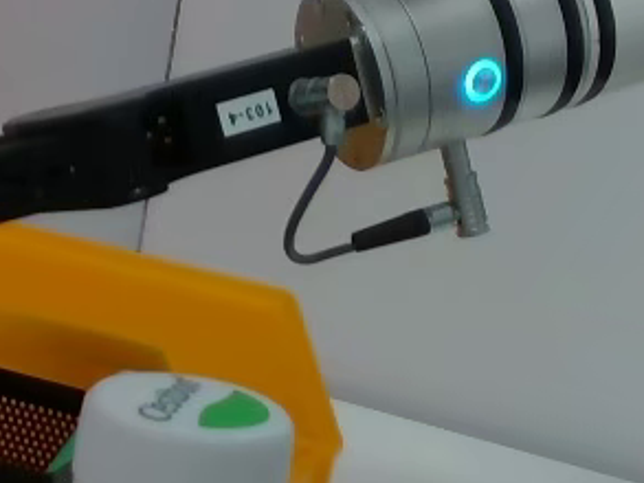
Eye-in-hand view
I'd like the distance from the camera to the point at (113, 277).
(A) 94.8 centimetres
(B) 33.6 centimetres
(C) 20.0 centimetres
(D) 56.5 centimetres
(D)
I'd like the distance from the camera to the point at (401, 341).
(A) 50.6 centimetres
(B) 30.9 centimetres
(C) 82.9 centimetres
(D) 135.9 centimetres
(C)
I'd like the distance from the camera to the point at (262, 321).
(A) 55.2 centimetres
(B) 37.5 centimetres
(A)
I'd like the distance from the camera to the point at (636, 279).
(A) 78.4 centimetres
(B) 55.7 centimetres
(A)
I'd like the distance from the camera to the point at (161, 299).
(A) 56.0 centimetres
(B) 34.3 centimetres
(A)
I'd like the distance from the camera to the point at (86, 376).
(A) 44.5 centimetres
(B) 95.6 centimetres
(A)
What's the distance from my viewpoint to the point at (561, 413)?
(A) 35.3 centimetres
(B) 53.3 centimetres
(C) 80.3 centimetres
(C)
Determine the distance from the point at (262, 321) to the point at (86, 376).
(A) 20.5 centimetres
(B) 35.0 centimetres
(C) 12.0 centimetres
(C)
